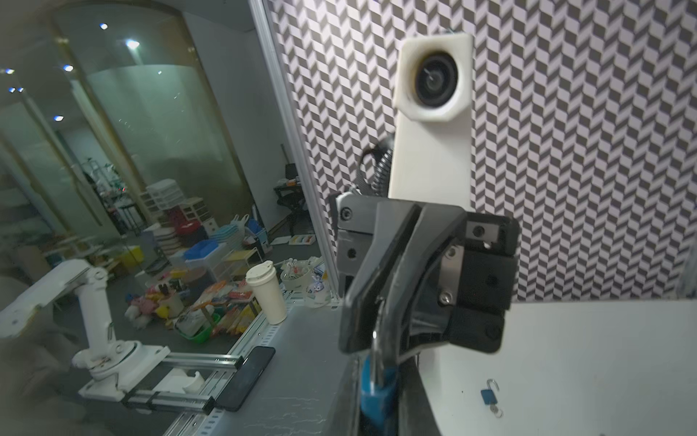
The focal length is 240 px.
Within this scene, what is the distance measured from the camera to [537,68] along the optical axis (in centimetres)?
51.7

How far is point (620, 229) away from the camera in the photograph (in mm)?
623

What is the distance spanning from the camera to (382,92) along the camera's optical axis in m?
0.59

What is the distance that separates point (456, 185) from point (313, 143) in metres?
0.62

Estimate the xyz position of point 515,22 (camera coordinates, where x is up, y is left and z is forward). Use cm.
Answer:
(39.9, -28.5, 49.3)

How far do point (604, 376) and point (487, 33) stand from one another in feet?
2.29

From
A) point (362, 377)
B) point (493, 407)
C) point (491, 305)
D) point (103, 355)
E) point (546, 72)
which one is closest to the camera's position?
point (362, 377)

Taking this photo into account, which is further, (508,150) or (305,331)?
(305,331)

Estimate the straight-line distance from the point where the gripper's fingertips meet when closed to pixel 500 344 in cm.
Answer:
6.6

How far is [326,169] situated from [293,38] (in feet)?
0.97

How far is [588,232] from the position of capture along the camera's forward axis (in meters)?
0.64

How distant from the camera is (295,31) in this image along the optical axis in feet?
1.86

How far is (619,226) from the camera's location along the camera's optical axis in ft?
2.03

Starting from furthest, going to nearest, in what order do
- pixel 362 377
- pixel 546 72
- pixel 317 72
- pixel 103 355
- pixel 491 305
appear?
pixel 103 355 > pixel 317 72 > pixel 546 72 > pixel 491 305 > pixel 362 377

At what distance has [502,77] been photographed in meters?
0.54

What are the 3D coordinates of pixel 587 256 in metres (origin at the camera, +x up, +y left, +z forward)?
(-0.061, -0.584, 0.666)

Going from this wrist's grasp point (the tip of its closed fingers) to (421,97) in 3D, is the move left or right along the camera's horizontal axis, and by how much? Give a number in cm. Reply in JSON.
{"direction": "right", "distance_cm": 2.1}

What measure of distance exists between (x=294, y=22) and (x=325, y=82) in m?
0.13

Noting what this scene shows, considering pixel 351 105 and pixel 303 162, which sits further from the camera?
pixel 303 162

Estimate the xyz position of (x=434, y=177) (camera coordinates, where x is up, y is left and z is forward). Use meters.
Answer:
(0.025, -0.030, 0.120)

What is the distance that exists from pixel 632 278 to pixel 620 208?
21.0 cm

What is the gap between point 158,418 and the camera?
25.45 inches

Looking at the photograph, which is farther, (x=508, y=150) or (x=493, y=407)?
(x=508, y=150)

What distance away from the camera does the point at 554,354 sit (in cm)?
54.1

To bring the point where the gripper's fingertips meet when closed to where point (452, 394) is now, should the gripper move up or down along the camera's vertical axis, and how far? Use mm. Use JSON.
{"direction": "down", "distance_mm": 269}

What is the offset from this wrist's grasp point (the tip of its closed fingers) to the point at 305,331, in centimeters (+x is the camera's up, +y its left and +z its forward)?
(-23.6, 20.7, 64.2)

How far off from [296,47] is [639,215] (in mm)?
923
